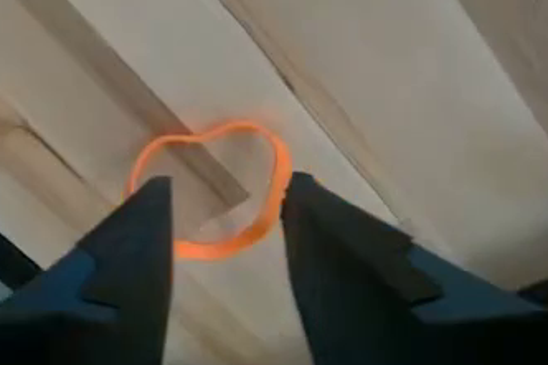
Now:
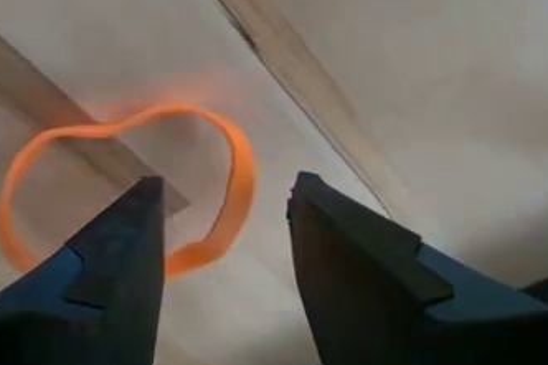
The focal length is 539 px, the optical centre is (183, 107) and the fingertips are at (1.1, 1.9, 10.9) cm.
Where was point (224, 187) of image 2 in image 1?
[272, 183]
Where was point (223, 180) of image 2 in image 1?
[271, 178]
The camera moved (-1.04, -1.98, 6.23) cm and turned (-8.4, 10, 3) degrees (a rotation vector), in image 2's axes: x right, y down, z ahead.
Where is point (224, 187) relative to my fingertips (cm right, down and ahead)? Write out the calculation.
In image 1: (272, 183)
Lens distortion: small
Corrected for the turn = (272, 183) rotated by (8.4, -10, -3) degrees = (178, 101)
Parallax in y = 101 − 187 = -86 px
Pixels from centre = 101 − 107 = -6 px
Depth = (focal length × move down − pixels from centre × move ahead) / parallax = (539 × (-1.98) − (-6) × 6.23) / (-86) = (-1067.22 − (-37.38)) / (-86) = -1029.84 / (-86) = 12.0 cm
Right of the camera = (x − centre x) × depth / focal length = (224 − 183) × 12.0 / 539 = 0.9 cm
Down from the camera = (y − centre y) × depth / focal length = (187 − 107) × 12.0 / 539 = 1.8 cm
From the fingertips = (right, down, depth) − fingertips = (0.9, 1.8, 12.0) − (1.1, 1.9, 10.9) = (-0.2, -0.1, 1.1) cm
Would the fingertips close on that exact spot? maybe
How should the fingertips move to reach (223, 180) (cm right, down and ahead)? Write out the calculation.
In image 1: (271, 178)
Lens distortion: small
Corrected for the turn = (271, 178) rotated by (8.4, -10, -3) degrees = (177, 96)
Parallax in y = 96 − 180 = -84 px
Pixels from centre = 96 − 107 = -11 px
Depth = (focal length × move down − pixels from centre × move ahead) / parallax = (539 × (-1.98) − (-11) × 6.23) / (-84) = (-1067.22 − (-68.53)) / (-84) = -998.69 / (-84) = 11.9 cm
Right of the camera = (x − centre x) × depth / focal length = (223 − 183) × 11.9 / 539 = 0.9 cm
Down from the camera = (y − centre y) × depth / focal length = (180 − 107) × 11.9 / 539 = 1.6 cm
From the fingertips = (right, down, depth) − fingertips = (0.9, 1.6, 11.9) − (1.1, 1.9, 10.9) = (-0.2, -0.3, 1.0) cm
Would the fingertips close on that exact spot? maybe
